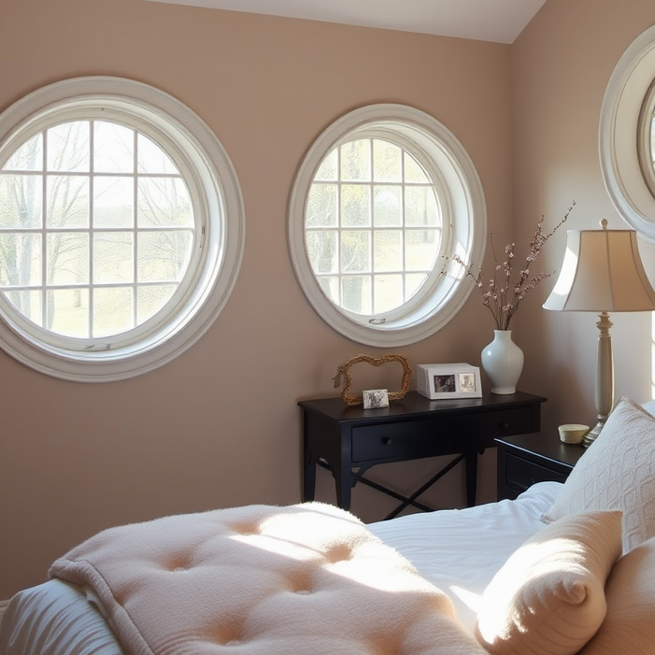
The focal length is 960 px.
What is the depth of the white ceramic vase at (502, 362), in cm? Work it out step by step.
Edges: (502, 330), (502, 395)
Physical size ≈ 26.9 cm
Size in the image = 395 − 330 = 65 px
Distance = focal length × physical size ÷ size in the image = 960 × 26.9 ÷ 65 = 397.3 cm
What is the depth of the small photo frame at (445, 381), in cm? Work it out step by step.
Edges: (416, 383), (481, 381)
Physical size ≈ 26.3 cm
Size in the image = √((481 − 416)² + (383 − 381)²) = 65 px
Distance = focal length × physical size ÷ size in the image = 960 × 26.3 ÷ 65 = 388.4 cm
